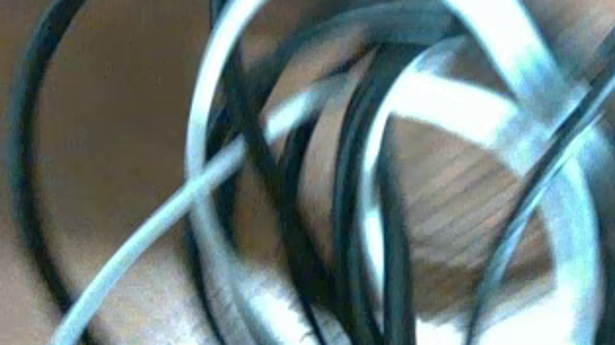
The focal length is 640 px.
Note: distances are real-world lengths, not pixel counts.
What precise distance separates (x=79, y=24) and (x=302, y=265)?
0.263 ft

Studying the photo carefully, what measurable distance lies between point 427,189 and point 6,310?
10.9cm

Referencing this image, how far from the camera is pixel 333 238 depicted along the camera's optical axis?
16.5 cm

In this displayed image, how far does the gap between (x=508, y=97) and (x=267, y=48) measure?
66mm

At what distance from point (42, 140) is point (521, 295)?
0.133 m

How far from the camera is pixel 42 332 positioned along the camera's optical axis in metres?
0.166

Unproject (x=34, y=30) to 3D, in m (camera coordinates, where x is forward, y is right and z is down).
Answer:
(0.164, -0.064, -0.034)

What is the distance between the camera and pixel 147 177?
16.7cm

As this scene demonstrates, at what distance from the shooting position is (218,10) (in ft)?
0.545

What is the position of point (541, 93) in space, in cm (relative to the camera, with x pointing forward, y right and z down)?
(17.2, 6.6, -2.2)

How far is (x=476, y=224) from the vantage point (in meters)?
0.176

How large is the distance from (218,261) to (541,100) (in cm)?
9.8

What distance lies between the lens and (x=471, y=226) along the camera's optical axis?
0.576 ft

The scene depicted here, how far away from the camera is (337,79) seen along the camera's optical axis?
0.543 feet

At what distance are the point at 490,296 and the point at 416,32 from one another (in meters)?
0.077

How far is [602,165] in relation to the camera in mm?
176

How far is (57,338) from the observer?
16.6cm

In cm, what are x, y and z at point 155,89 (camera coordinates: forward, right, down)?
(16.7, -3.7, -2.1)
